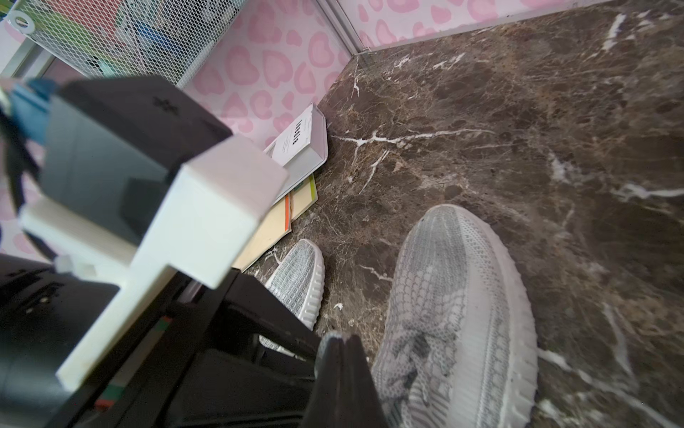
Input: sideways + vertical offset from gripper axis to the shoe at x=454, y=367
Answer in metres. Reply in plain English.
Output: To line the gripper up with the shoe at x=454, y=367 in its own frame, it should move 0.064 metres right and 0.044 metres down.
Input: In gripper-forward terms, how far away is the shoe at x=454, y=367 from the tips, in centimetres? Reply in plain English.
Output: In the pointing direction, the distance still to close between the jaws and the shoe at x=454, y=367 is 2.3 centimetres.
